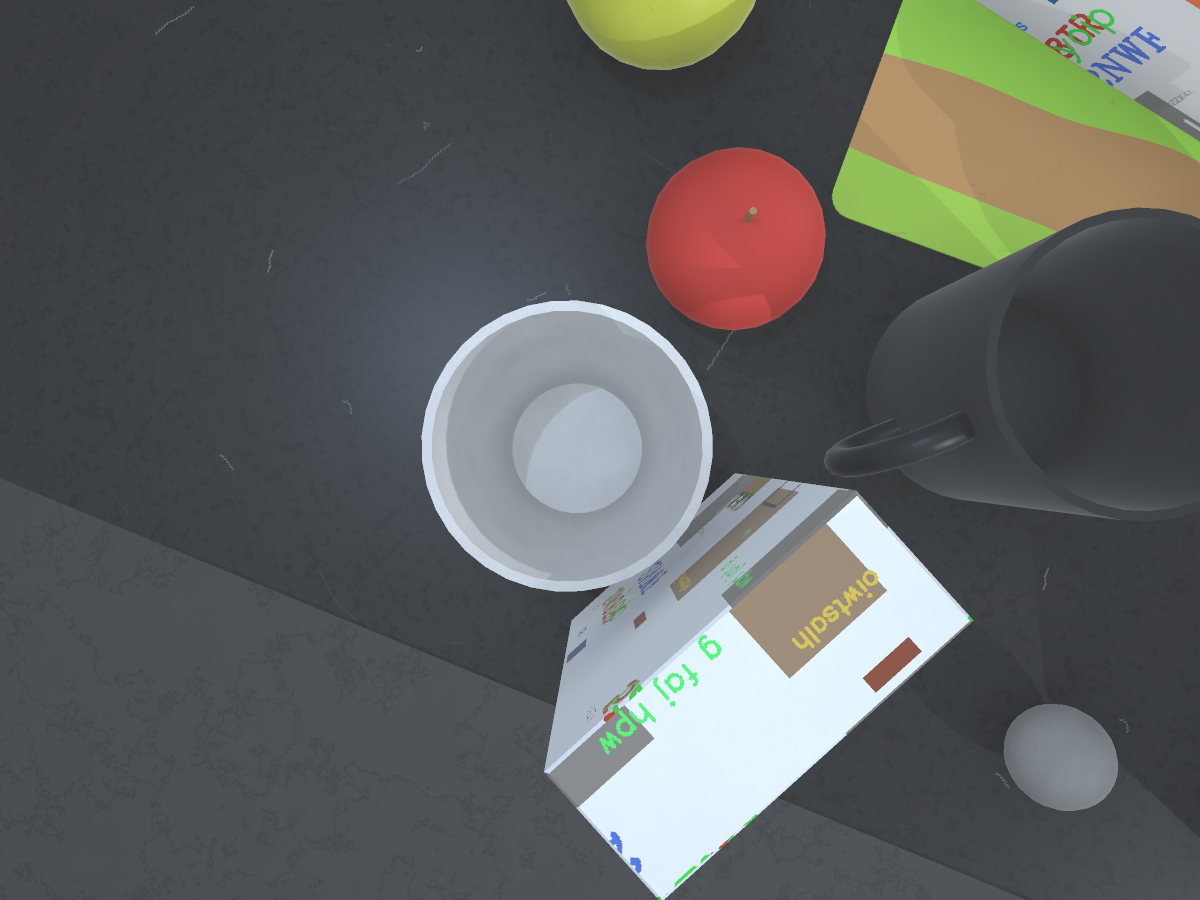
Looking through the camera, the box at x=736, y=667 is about 19 cm away.
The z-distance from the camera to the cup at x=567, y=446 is 36 cm.
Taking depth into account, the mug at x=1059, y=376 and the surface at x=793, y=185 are 15 cm apart.
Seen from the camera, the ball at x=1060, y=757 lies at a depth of 33 cm.
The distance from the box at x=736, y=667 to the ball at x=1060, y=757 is 21 cm.
